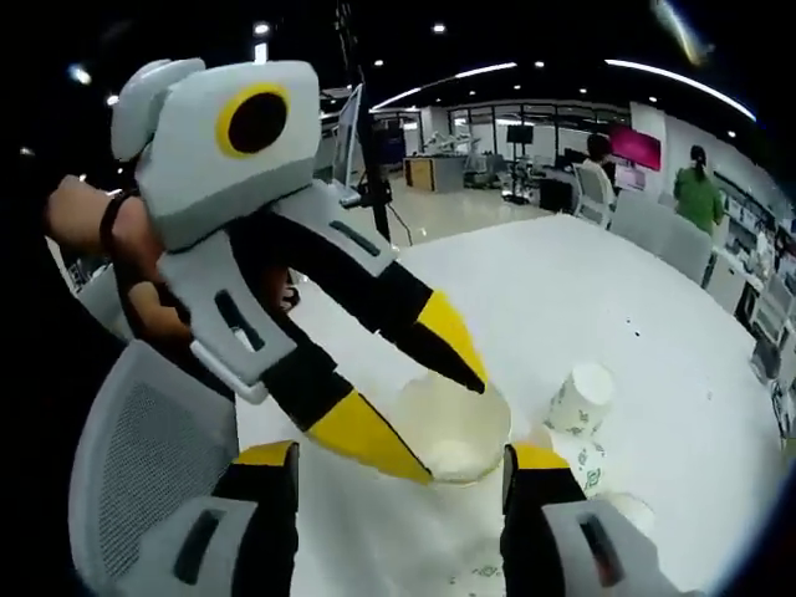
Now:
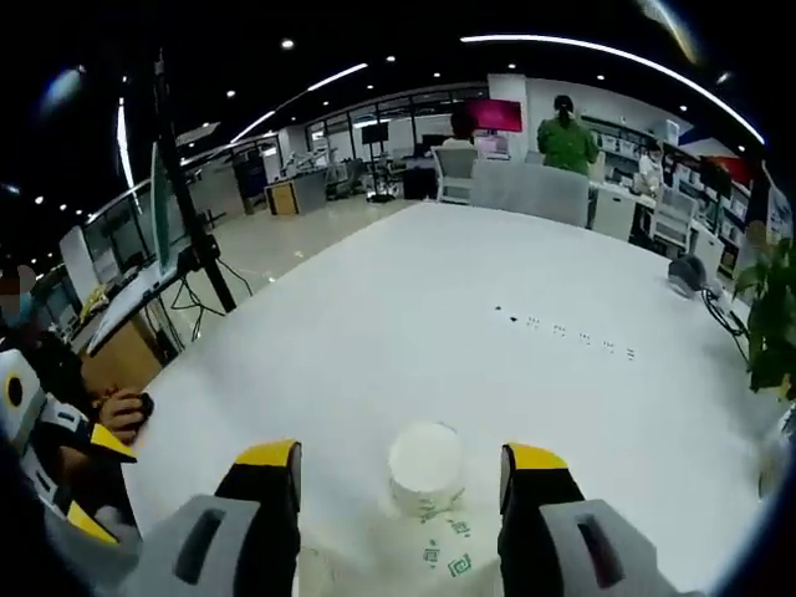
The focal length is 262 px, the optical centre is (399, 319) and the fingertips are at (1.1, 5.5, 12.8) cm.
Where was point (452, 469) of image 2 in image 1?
[608, 394]
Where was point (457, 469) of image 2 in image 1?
[610, 395]
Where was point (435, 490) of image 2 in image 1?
[598, 404]
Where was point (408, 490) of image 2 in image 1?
[582, 397]
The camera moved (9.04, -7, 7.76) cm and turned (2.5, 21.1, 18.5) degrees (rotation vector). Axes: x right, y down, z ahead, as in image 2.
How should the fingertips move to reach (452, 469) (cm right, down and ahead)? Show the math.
Same point in image 1: (608, 394)
Lens distortion: too large to triangulate
Depth ~ 14.2 cm
Right of the camera ~ 3.3 cm
Down from the camera ~ 9.4 cm
Offset = (right, down, depth) - fingertips = (3.3, 9.4, 14.2) - (1.1, 5.5, 12.8) = (2.2, 3.9, 1.4) cm
Would closing now pinch that exact spot? no
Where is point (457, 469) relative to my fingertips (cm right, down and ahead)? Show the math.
Same point in image 1: (610, 395)
Lens distortion: too large to triangulate
Depth ~ 14.3 cm
Right of the camera ~ 3.6 cm
Down from the camera ~ 9.5 cm
Offset = (right, down, depth) - fingertips = (3.6, 9.5, 14.3) - (1.1, 5.5, 12.8) = (2.5, 4.0, 1.5) cm
Would closing now pinch that exact spot? no
